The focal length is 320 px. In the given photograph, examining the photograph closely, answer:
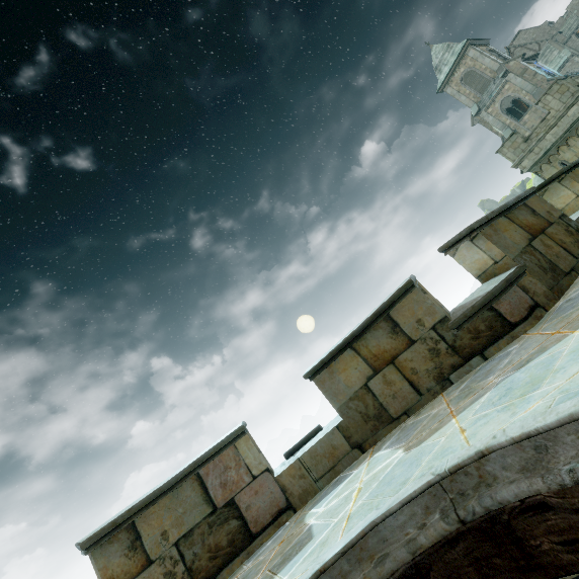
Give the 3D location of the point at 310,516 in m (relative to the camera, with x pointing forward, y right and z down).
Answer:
(3.81, 0.25, 2.70)

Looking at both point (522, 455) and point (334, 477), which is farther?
point (334, 477)

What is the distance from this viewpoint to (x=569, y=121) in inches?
653

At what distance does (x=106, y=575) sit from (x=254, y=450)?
7.23ft

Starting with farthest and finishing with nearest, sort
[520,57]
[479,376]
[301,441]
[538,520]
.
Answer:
[520,57], [301,441], [479,376], [538,520]

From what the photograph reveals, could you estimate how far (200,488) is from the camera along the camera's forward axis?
15.1 ft

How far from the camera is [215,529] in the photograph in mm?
4374

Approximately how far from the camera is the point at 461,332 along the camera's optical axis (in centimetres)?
438

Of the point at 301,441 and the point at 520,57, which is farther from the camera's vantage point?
the point at 520,57

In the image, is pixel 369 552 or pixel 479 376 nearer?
pixel 369 552

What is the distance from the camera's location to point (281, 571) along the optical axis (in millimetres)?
2840

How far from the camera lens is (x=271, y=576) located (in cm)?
292

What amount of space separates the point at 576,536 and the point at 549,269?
156 inches

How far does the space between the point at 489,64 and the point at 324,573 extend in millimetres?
49615

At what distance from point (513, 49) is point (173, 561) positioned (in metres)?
83.2

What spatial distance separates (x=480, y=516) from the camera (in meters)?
1.91

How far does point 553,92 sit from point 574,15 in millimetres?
59914

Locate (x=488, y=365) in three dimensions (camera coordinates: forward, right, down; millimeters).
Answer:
(3922, 2397, 927)

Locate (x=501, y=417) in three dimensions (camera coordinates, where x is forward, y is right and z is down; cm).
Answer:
(231, 150, 91)

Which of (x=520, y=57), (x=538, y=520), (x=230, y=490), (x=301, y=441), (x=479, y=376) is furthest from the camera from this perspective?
(x=520, y=57)

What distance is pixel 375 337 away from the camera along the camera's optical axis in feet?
16.2

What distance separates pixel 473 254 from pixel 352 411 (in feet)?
9.74

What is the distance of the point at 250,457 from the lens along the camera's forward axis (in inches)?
192
